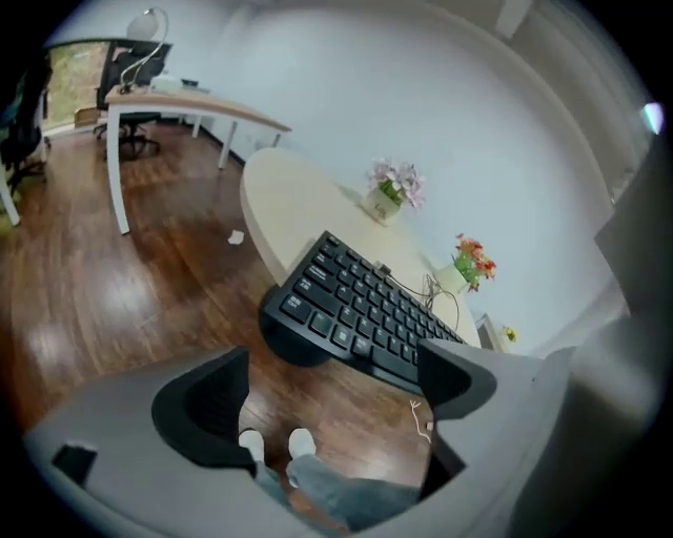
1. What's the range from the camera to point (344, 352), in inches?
4
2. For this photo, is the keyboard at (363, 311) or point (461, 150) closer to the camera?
keyboard at (363, 311)
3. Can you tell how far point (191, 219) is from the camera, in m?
0.87
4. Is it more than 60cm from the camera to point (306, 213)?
no
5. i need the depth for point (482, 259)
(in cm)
39
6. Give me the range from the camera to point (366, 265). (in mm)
207
